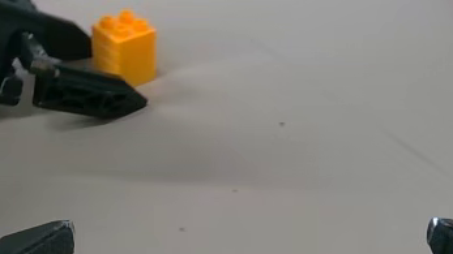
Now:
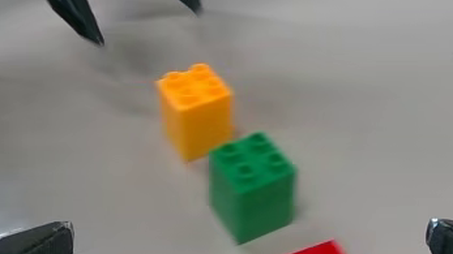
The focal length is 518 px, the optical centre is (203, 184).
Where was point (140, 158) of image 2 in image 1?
out of view
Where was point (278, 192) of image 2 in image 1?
out of view
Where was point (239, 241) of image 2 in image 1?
out of view
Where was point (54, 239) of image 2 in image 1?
on the gripper
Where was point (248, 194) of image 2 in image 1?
out of view
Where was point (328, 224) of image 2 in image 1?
out of view
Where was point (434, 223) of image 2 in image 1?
on the gripper
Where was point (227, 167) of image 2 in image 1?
out of view
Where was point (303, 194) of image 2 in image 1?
out of view
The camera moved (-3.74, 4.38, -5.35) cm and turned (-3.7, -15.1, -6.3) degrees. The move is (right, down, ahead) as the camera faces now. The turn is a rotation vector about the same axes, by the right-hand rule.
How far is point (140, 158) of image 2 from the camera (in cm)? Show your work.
Same point in image 1: out of view, so can't triangulate
Estimated depth ≈ 29.0 cm
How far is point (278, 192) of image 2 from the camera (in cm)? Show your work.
Same point in image 1: out of view, so can't triangulate
Estimated depth ≈ 23.4 cm
